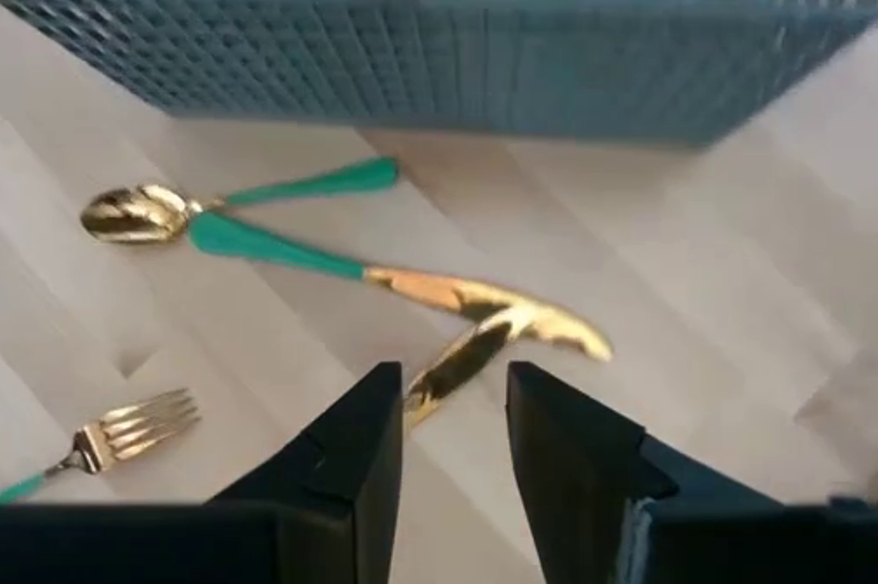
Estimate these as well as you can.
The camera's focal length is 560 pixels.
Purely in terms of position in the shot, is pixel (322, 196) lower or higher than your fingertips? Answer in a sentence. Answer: Pixel (322, 196) is higher in the shot.
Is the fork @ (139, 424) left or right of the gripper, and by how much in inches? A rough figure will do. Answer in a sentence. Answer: The left/right gap between the gripper fingers and the fork @ (139, 424) measures 6 in left.
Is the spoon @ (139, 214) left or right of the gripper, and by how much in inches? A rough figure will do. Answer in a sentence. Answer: The left/right gap between the gripper fingers and the spoon @ (139, 214) measures 6 in left.
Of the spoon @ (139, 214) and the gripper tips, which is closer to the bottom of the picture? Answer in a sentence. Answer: The gripper tips are nearer the bottom of the picture than the spoon @ (139, 214).
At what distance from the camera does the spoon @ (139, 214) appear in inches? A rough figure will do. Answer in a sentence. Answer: The z-distance from the camera to the spoon @ (139, 214) is 12 in.
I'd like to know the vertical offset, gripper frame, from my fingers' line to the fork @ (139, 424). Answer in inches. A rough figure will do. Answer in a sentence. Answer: In the end effector frame, the vertical misalignment between the approach axis and the fork @ (139, 424) is 5 in down.
